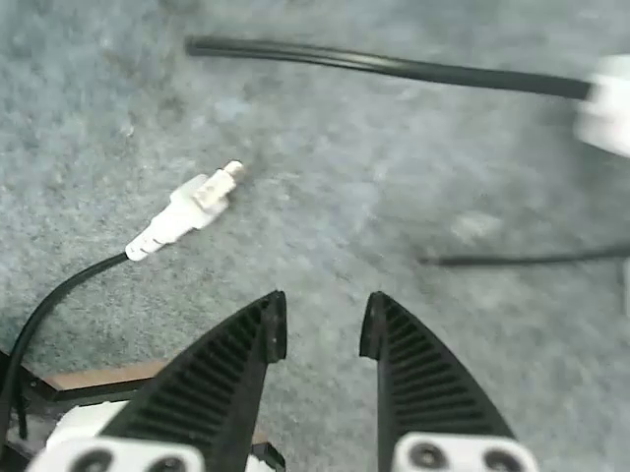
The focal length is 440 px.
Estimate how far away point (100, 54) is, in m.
0.144
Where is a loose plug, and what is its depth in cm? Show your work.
Position in the image: (192, 210)
Edges: (125, 248), (240, 176)
Apparent span = √((240 - 125)² + (248 - 176)²) = 136 px
Actual span ≈ 5.2 cm
Distance = focal length × actual span / apparent span = 440 × 5.2 / 136 = 16.8 cm
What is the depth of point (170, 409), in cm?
8.4
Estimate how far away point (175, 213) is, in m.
0.157
